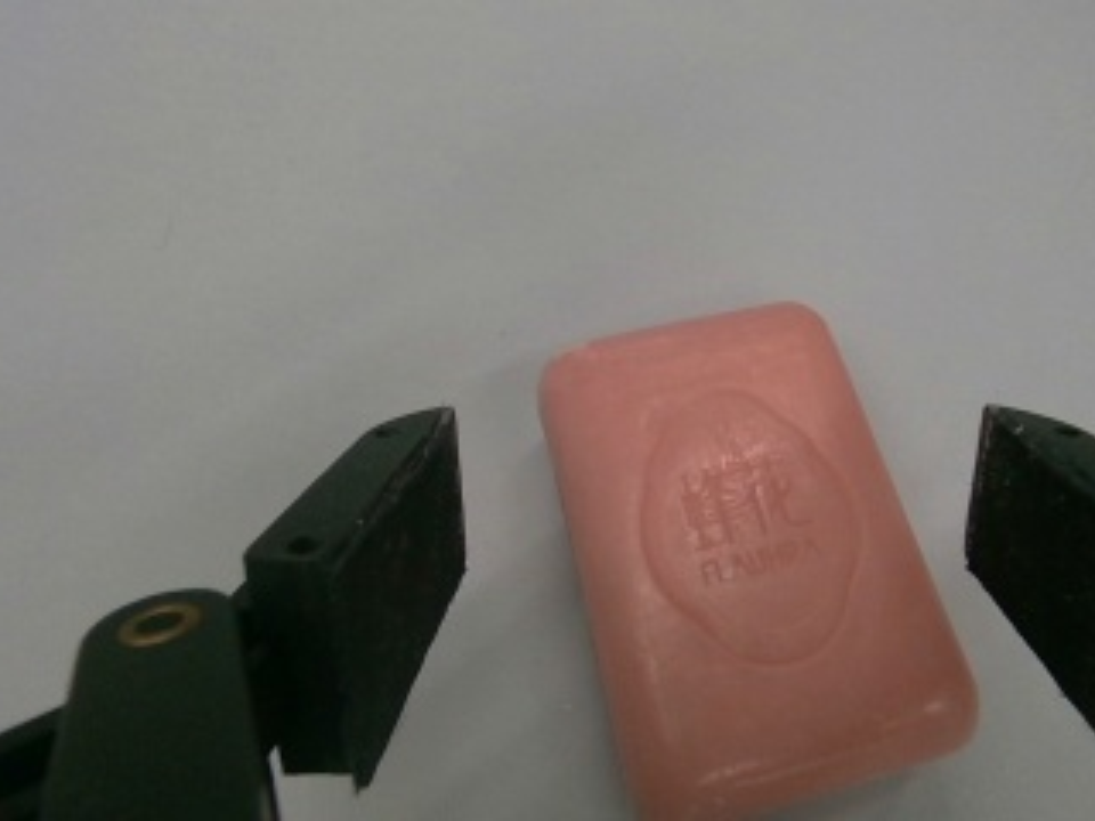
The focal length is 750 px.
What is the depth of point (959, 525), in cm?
14.5
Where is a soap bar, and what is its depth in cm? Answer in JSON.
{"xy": [788, 679], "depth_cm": 10.6}
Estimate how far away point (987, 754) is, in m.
0.129
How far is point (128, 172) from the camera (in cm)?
17.5
